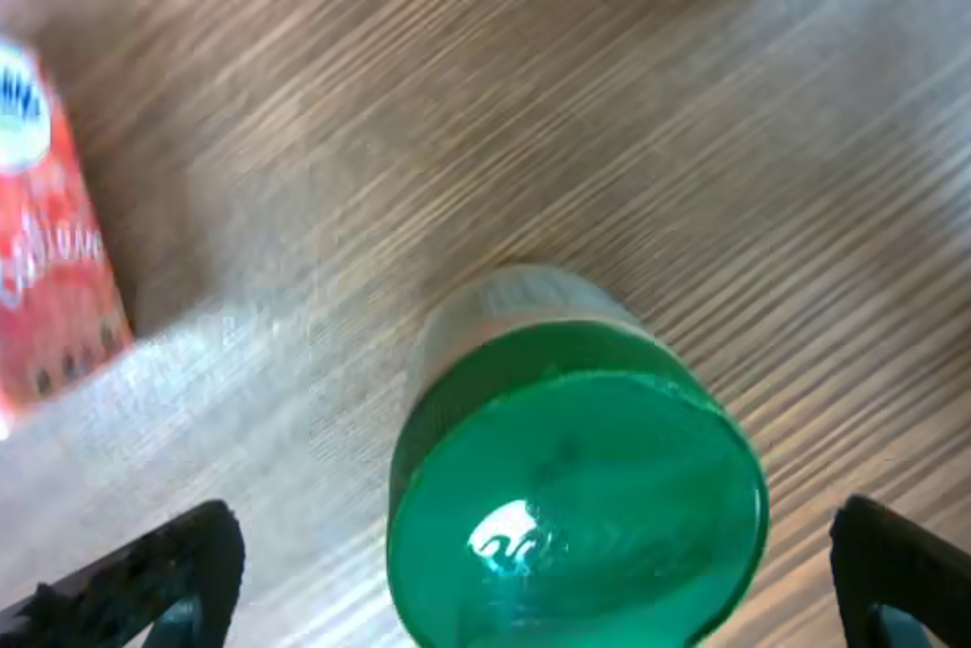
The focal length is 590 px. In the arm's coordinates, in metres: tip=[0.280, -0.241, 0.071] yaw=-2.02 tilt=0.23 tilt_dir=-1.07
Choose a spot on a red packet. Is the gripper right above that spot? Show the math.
Red packet: at (27, 234)
Where the gripper would land: (534, 531)
Gap right in the picture ≈ -0.097 m
Gap up in the picture ≈ 0.043 m
Picture right, in the arm's axes = (cos(yaw), sin(yaw)) = (cos(-2.02), sin(-2.02)) = (-0.434, -0.901)
Picture up, in the arm's axes = (-sin(yaw), cos(yaw)) = (0.901, -0.434)
Move = gap right · picture right + gap up · picture up = -0.097 · (-0.434, -0.901) + 0.043 · (0.901, -0.434) = (0.081, 0.069) m
Goal = tip + move = (0.280, -0.241) + (0.081, 0.069) = (0.361, -0.172) m
Distance to move = √(0.081² + 0.069²) = 0.106 m
Lined up (within 0.02 m)? 0.106 ≥ 0.02, so no
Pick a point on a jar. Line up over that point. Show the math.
Jar: at (576, 504)
Where the gripper would land: (534, 531)
Gap right in the picture ≈ 0.006 m
Gap up in the picture ≈ 0.006 m
Picture right, in the arm's axes = (cos(yaw), sin(yaw)) = (cos(-2.02), sin(-2.02)) = (-0.434, -0.901)
Picture up, in the arm's axes = (-sin(yaw), cos(yaw)) = (0.901, -0.434)
Move = gap right · picture right + gap up · picture up = 0.006 · (-0.434, -0.901) + 0.006 · (0.901, -0.434) = (0.003, -0.008) m
Goal = tip + move = (0.280, -0.241) + (0.003, -0.008) = (0.283, -0.249) m
Distance to move = √(0.003² + (-0.008)²) = 0.009 m
Lined up before the move (within 0.02 m)? 0.009 < 0.02, so yes
